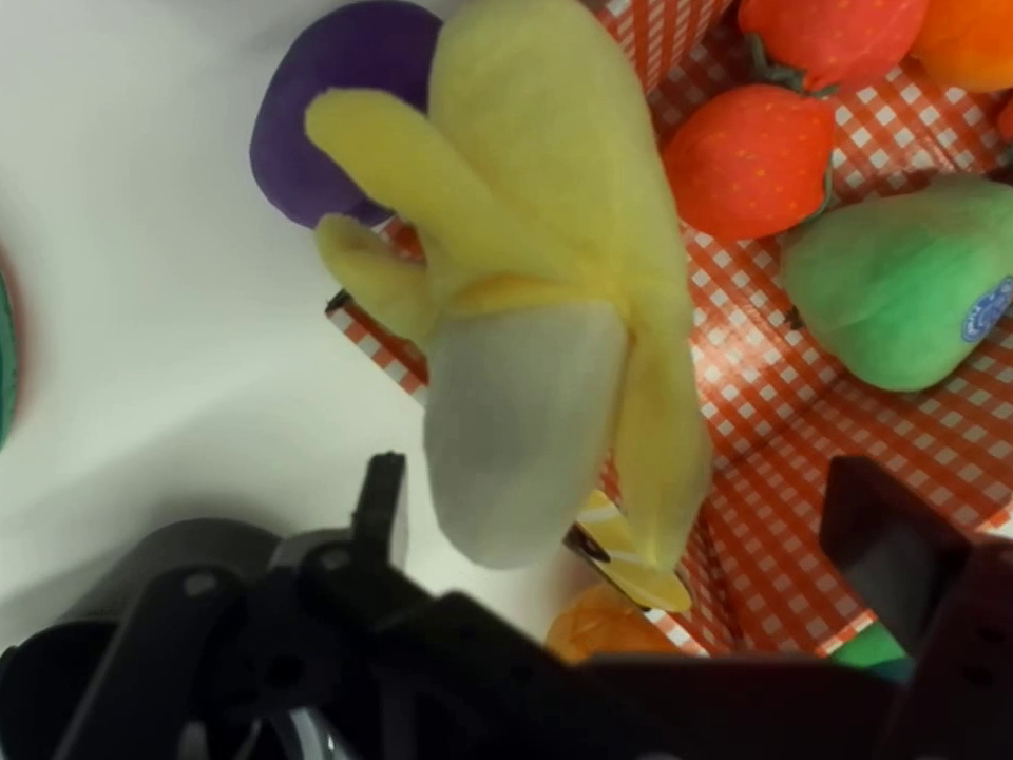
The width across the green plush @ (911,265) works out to 7 centimeters.
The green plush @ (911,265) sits 24 centimeters from the camera.
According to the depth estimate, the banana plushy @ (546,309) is 16 centimeters from the camera.
